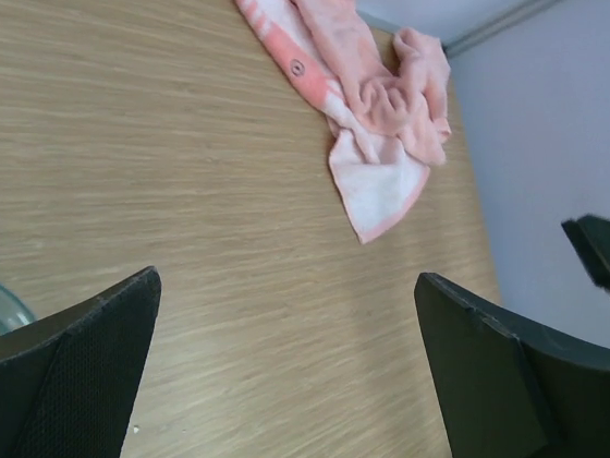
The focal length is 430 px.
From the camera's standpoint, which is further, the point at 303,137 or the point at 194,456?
the point at 303,137

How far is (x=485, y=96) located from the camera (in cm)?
87.3

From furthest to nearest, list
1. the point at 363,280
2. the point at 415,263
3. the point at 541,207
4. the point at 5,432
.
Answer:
1. the point at 541,207
2. the point at 415,263
3. the point at 363,280
4. the point at 5,432

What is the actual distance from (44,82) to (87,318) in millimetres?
353

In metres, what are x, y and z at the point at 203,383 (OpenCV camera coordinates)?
(-0.097, 0.147, 0.408)

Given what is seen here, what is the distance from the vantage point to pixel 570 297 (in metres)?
0.79

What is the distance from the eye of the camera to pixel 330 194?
572 millimetres

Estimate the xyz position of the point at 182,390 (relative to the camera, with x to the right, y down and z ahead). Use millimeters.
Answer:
(-113, 149, 394)

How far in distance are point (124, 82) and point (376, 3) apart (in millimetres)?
500

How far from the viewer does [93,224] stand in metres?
0.37

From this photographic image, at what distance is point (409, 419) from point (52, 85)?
22.80 inches

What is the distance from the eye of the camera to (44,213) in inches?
13.56

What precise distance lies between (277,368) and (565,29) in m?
0.77

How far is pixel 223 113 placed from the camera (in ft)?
1.58

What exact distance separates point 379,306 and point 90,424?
1.723 ft

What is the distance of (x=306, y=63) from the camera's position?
558mm

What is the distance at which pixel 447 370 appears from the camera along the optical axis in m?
0.12

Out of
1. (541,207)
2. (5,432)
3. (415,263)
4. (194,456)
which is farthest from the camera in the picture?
(541,207)

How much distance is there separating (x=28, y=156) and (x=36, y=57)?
0.09 m

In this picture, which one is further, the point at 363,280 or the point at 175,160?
the point at 363,280

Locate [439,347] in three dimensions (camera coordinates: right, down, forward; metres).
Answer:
(0.039, 0.034, 0.125)

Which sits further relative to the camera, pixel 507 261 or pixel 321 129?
pixel 507 261

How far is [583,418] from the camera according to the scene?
0.07 m
